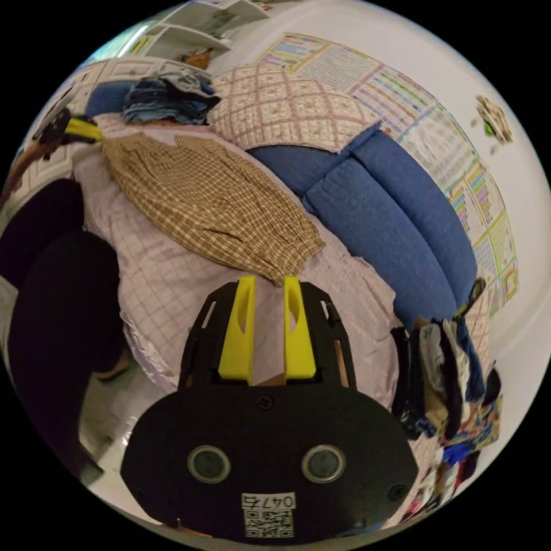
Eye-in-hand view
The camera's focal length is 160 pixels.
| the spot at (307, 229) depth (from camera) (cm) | 38 |
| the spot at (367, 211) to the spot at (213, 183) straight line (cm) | 53 |
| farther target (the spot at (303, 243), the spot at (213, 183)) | spot at (303, 243) |
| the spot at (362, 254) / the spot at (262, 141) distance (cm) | 62 |
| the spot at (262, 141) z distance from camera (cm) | 53 |
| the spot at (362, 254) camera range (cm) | 58 |
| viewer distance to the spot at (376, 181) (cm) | 52 |
